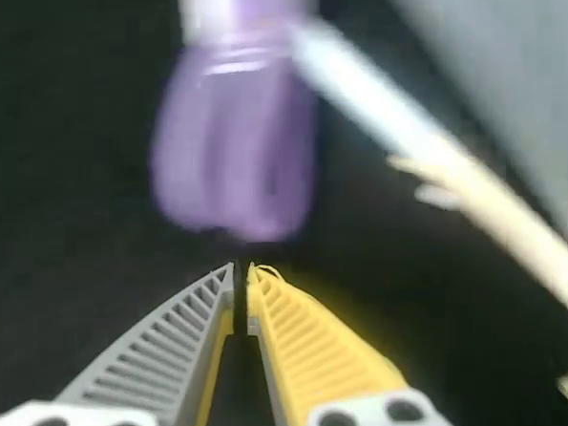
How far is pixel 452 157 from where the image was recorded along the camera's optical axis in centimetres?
13.8

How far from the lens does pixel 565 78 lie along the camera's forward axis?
139 millimetres

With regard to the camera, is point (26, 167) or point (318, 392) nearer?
point (318, 392)

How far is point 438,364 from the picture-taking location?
13.6 cm

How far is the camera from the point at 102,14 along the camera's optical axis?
14.6cm

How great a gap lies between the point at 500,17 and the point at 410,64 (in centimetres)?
3.2

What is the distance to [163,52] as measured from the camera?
5.68 inches

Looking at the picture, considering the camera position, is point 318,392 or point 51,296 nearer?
point 318,392

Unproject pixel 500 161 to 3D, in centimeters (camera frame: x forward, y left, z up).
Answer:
(13.7, -6.8, 1.6)

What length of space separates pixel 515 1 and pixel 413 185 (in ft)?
0.224

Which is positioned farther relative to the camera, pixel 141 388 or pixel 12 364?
pixel 12 364

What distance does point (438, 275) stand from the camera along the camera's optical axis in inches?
5.40

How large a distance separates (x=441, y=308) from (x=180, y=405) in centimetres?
8.9

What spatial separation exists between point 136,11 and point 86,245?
0.080 m

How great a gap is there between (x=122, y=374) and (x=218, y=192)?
0.063 metres

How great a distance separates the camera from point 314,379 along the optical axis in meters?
0.085

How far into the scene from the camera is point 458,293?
5.37 inches

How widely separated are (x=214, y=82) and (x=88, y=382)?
9.2 cm

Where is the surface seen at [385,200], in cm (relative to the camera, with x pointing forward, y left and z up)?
(13.9, -3.2, 0.4)

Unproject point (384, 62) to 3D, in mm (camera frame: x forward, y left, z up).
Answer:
(140, -32, 48)

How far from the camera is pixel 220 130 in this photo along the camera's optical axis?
134 millimetres
